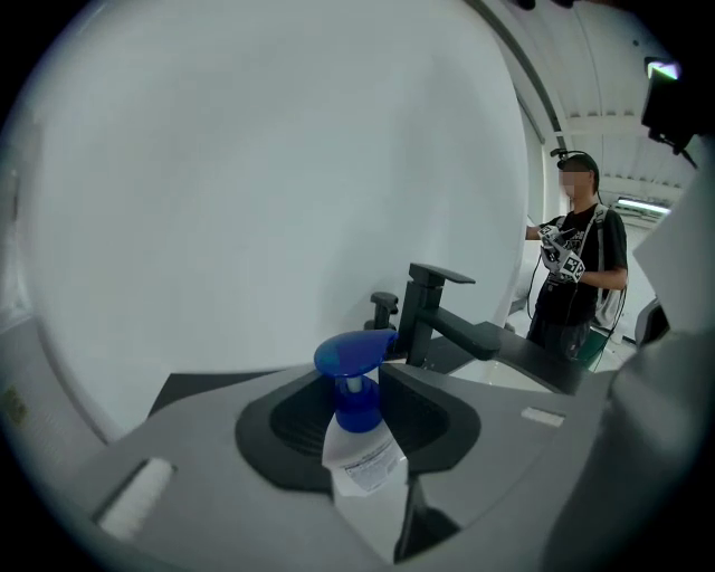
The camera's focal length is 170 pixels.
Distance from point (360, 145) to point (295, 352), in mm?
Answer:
Approx. 335mm
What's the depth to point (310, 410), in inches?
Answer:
Approx. 2.9in
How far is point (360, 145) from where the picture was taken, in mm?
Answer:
Approx. 209mm
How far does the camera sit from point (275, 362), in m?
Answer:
Approx. 0.240m
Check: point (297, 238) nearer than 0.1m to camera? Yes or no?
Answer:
No
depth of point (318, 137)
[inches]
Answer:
Approx. 7.2in
